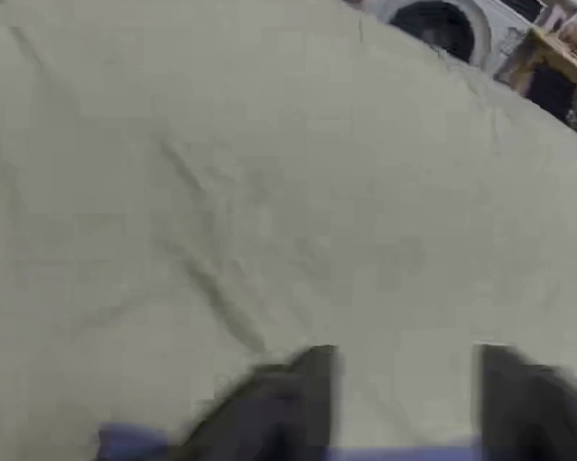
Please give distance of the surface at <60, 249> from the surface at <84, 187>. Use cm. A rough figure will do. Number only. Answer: 5
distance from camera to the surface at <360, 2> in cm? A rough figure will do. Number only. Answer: 124
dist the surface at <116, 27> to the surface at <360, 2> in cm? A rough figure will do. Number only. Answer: 109
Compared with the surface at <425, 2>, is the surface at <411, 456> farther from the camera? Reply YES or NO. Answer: NO
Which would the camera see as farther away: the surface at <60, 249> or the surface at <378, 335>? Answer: surface at <378, 335>
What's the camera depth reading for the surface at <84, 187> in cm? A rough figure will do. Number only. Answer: 28
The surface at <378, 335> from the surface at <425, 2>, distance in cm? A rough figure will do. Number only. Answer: 129
